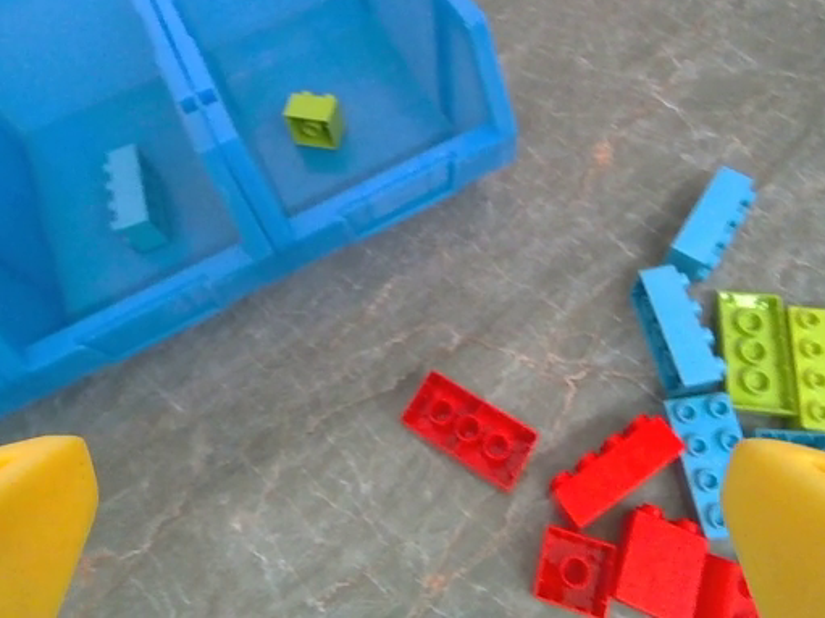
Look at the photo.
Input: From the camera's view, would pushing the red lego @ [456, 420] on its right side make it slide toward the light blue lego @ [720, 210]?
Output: no
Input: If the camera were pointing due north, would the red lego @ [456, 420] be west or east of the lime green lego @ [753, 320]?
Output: west
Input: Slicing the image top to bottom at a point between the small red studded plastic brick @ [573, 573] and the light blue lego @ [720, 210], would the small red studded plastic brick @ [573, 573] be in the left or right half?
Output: left
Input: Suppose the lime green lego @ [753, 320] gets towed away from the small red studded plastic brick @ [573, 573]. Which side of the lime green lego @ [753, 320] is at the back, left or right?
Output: left
